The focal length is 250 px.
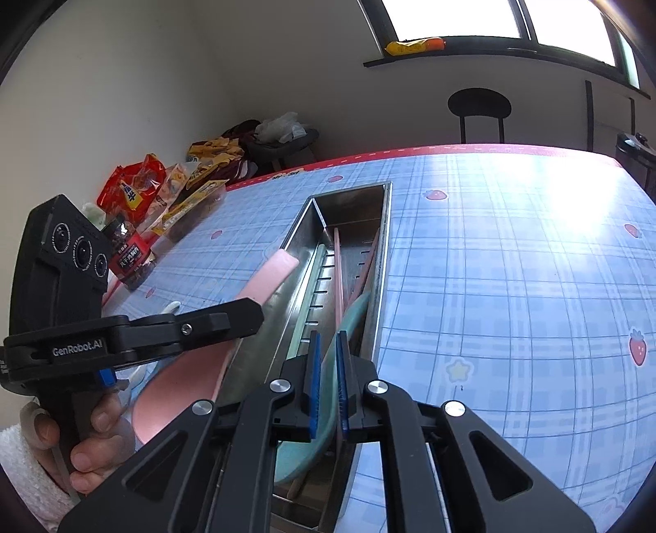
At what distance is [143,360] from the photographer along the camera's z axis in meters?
0.080

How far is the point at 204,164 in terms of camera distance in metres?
0.885

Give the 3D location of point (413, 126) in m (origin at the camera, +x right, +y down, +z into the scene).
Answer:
(0.381, -0.642, 0.929)

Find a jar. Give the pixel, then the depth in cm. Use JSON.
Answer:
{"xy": [131, 254], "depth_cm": 38.5}

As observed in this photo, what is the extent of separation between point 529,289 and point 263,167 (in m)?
1.073

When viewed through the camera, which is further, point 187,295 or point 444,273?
point 187,295

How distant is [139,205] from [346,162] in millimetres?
679

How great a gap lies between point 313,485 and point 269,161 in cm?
109.3

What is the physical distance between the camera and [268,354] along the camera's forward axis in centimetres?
18.7

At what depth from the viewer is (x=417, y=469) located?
0.043 meters

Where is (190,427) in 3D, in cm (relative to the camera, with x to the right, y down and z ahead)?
(-3.9, 4.4, 5.5)

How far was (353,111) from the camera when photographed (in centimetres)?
97.6

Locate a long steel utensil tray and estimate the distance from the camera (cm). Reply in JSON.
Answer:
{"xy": [379, 287], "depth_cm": 15.0}

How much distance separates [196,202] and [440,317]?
20.74 inches

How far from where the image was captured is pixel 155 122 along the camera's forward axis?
30.09 inches

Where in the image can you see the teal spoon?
(328, 369)

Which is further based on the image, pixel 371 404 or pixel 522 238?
pixel 522 238

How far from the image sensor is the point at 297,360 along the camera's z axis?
0.096 meters

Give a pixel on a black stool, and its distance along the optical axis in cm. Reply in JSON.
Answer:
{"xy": [480, 107], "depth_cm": 62.4}

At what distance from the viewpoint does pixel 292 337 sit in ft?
0.649

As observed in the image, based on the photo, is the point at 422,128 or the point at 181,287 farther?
the point at 422,128
